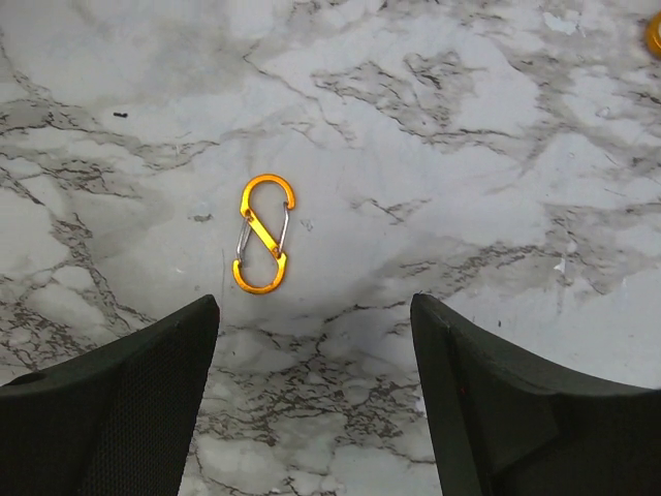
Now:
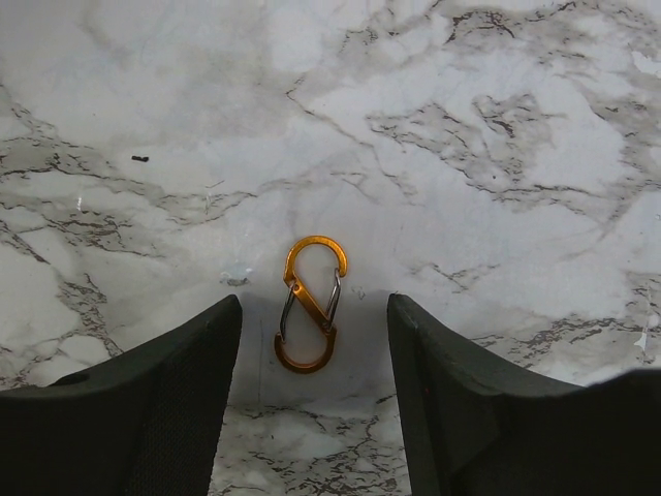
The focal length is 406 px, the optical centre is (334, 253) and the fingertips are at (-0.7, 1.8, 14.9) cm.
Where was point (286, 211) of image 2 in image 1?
[244, 156]
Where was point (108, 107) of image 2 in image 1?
[94, 73]
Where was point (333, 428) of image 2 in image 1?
[286, 345]
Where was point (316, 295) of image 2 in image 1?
[269, 226]
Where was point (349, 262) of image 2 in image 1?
[298, 198]
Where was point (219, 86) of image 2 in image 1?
[186, 52]
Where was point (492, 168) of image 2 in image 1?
[422, 116]
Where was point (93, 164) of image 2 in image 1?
[81, 121]
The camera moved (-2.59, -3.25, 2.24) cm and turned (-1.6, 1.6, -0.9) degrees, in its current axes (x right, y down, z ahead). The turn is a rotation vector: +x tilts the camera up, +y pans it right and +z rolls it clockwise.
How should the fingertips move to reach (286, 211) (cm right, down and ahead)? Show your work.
Match in image 1: (244, 156)
Lens distortion: small
With the camera's turn undone = (244, 156) rotated by (1.6, -1.6, 0.9) degrees = (233, 142)
Disparity in y = 142 − 211 = -69 px
Pixels from centre = 142 − 253 = -111 px
Depth = (focal length × move down − pixels from centre × move ahead) ÷ disparity = (406 × (-3.25) − (-111) × 2.24) ÷ (-69) = (-1319.5 − (-248.64)) ÷ (-69) = -1070.86 ÷ (-69) = 15.5 cm
Right of the camera = (x − centre x) × depth ÷ focal length = (286 − 334) × 15.5 ÷ 406 = -1.8 cm
Down from the camera = (y − centre y) × depth ÷ focal length = (211 − 253) × 15.5 ÷ 406 = -1.6 cm
Offset = (right, down, depth) − fingertips = (-1.8, -1.6, 15.5) − (-0.7, 1.8, 14.9) = (-1.1, -3.4, 0.6) cm
Between the fingers? no
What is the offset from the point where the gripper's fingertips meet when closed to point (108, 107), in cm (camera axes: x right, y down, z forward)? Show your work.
Match in image 1: (94, 73)
Lens distortion: small
With the camera's turn undone = (94, 73) rotated by (1.6, -1.6, 0.9) degrees = (78, 52)
Disparity in y = 52 − 107 = -55 px
Pixels from centre = 52 − 253 = -201 px
Depth = (focal length × move down − pixels from centre × move ahead) ÷ disparity = (406 × (-3.25) − (-201) × 2.24) ÷ (-55) = (-1319.5 − (-450.24)) ÷ (-55) = -869.26 ÷ (-55) = 15.8 cm
Right of the camera = (x − centre x) × depth ÷ focal length = (108 − 334) × 15.8 ÷ 406 = -8.8 cm
Down from the camera = (y − centre y) × depth ÷ focal length = (107 − 253) × 15.8 ÷ 406 = -5.7 cm
Offset = (right, down, depth) − fingertips = (-8.8, -5.7, 15.8) − (-0.7, 1.8, 14.9) = (-8.1, -7.5, 0.9) cm
Between the fingers? no
